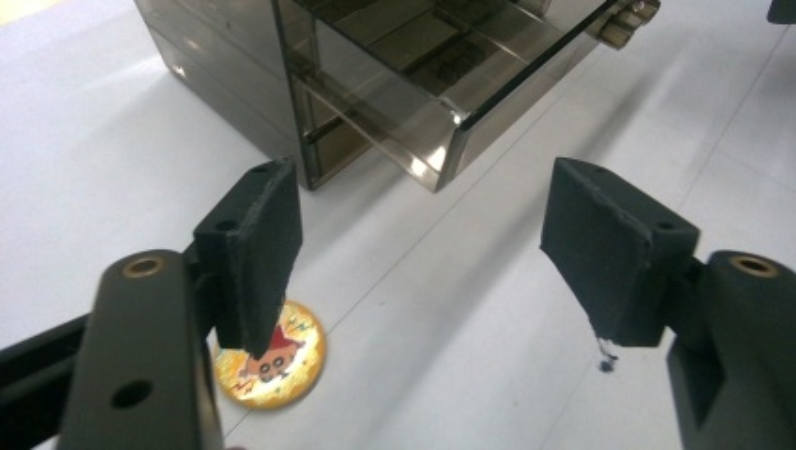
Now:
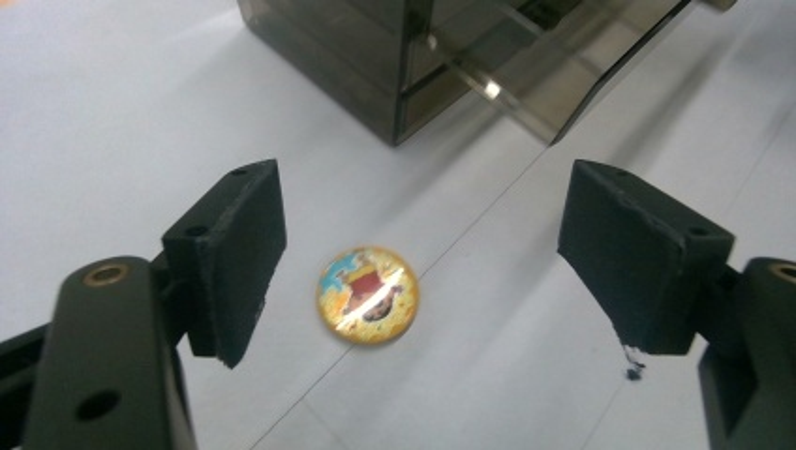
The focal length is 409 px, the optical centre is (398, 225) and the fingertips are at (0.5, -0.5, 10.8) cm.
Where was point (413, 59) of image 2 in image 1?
[311, 103]
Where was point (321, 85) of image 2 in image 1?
[240, 129]
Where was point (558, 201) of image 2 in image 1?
[483, 241]
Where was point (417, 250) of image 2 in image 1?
[328, 301]
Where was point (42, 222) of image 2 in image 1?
out of view
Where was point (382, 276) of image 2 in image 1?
[285, 331]
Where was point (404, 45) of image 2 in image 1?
[293, 91]
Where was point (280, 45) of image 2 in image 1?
[201, 91]
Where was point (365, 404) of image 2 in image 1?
out of view
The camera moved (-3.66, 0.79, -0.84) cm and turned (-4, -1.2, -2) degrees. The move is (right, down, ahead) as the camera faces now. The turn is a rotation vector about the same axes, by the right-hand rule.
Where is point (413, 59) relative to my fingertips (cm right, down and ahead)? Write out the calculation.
Match in image 1: (311, 103)
Lens distortion: small
With the camera's turn undone = (311, 103) rotated by (4, 1.2, 2) degrees = (323, 69)
Shift in x = 323 − 413 = -90 px
Pixels from centre = 323 − 398 = -75 px
Depth = (focal length × move right − pixels from centre × move ahead) / shift = (409 × (-3.66) − (-75) × (-0.84)) / (-90) = (-1496.94 − 63) / (-90) = -1559.94 / (-90) = 17.3 cm
Right of the camera = (x − centre x) × depth / focal length = (413 − 398) × 17.3 / 409 = 0.6 cm
Down from the camera = (y − centre y) × depth / focal length = (59 − 225) × 17.3 / 409 = -7.0 cm
Offset = (right, down, depth) − fingertips = (0.6, -7.0, 17.3) − (0.5, -0.5, 10.8) = (0.1, -6.5, 6.5) cm
Would the fingertips close on that exact spot? no
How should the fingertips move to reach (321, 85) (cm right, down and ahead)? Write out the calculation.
Match in image 1: (240, 129)
Lens distortion: small
With the camera's turn undone = (240, 129) rotated by (4, 1.2, 2) degrees = (251, 94)
Shift in x = 251 − 321 = -70 px
Pixels from centre = 251 − 398 = -147 px
Depth = (focal length × move right − pixels from centre × move ahead) / shift = (409 × (-3.66) − (-147) × (-0.84)) / (-70) = (-1496.94 − 123.48) / (-70) = -1620.42 / (-70) = 23.1 cm
Right of the camera = (x − centre x) × depth / focal length = (321 − 398) × 23.1 / 409 = -4.3 cm
Down from the camera = (y − centre y) × depth / focal length = (85 − 225) × 23.1 / 409 = -7.9 cm
Offset = (right, down, depth) − fingertips = (-4.3, -7.9, 23.1) − (0.5, -0.5, 10.8) = (-4.8, -7.4, 12.3) cm
Would the fingertips close on that exact spot? no
